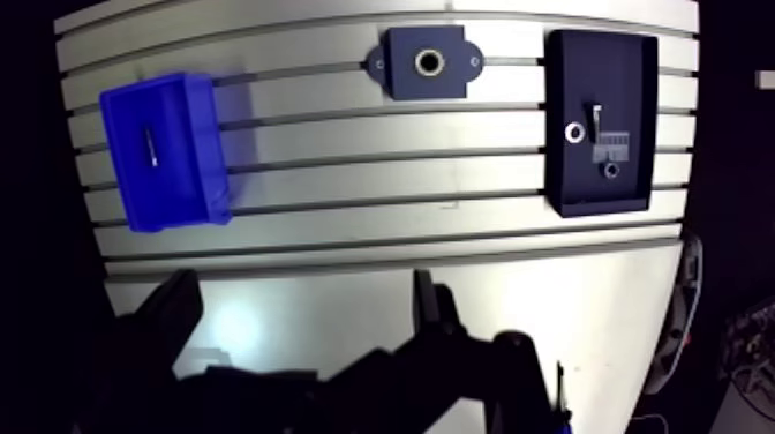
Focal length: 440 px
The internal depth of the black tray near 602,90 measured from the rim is 2.3cm.
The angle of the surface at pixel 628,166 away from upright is 89°.
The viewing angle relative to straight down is 20°.
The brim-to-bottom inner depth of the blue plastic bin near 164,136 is 7.3cm.
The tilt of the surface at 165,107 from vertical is 87°.
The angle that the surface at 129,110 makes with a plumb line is 2°.
